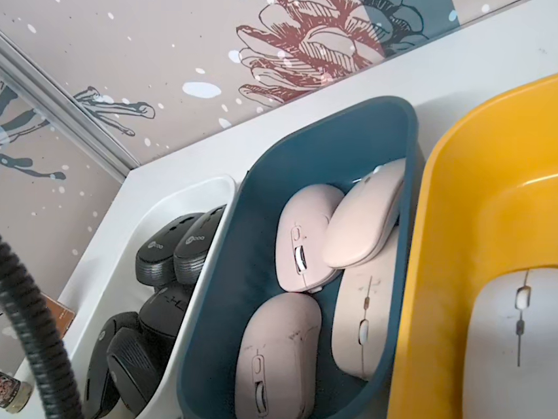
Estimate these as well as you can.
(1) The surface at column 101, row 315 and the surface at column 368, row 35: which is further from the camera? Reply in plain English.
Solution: That would be the surface at column 368, row 35.
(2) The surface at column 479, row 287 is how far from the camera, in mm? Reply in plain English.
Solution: The surface at column 479, row 287 sits about 268 mm away.
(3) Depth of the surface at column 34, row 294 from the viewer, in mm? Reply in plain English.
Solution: Around 104 mm.
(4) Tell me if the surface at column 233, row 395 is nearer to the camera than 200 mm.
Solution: No
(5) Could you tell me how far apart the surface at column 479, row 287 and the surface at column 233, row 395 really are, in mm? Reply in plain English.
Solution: About 186 mm apart.
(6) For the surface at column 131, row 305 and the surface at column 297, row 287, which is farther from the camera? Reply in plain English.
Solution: Farther: the surface at column 131, row 305
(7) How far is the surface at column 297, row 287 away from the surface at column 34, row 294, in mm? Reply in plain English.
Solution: Close to 253 mm.
